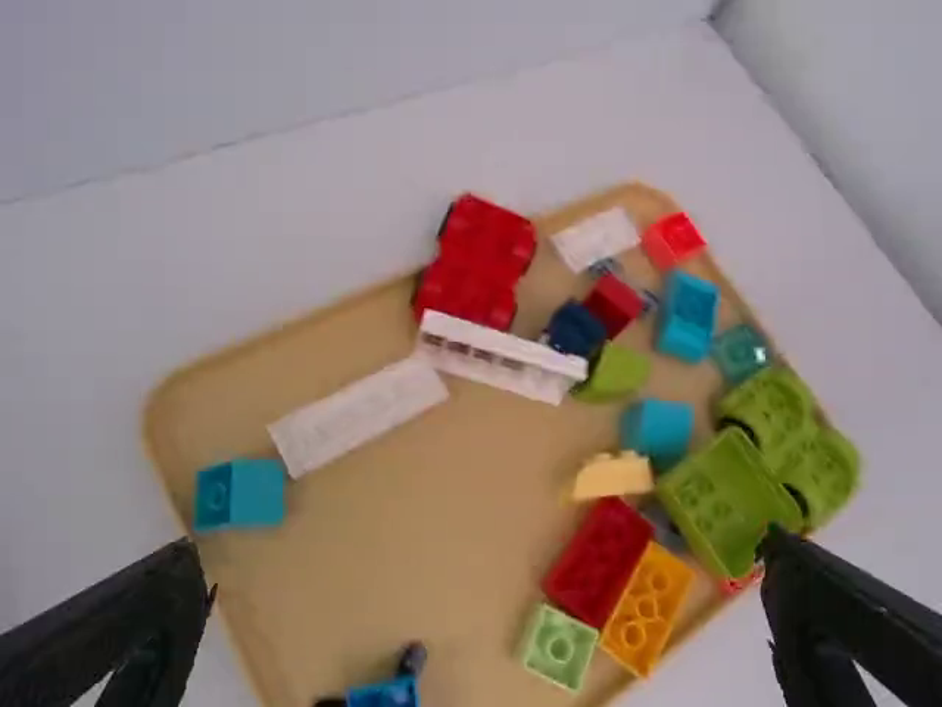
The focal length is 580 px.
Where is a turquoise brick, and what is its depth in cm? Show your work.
Position in the image: (249, 497)
Edge pixels: (194, 499), (284, 490)
Apparent size = sqrt((284 - 194)^2 + (499 - 490)^2) = 90 px
Physical size ≈ 4.4 cm
Distance from the camera = focal length * physical size / apparent size = 580 * 4.4 / 90 = 28.4 cm
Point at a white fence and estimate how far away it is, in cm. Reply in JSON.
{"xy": [502, 358], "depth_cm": 33.8}
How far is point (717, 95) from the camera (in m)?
0.505
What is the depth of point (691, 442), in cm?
37.3
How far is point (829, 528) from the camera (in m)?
0.376
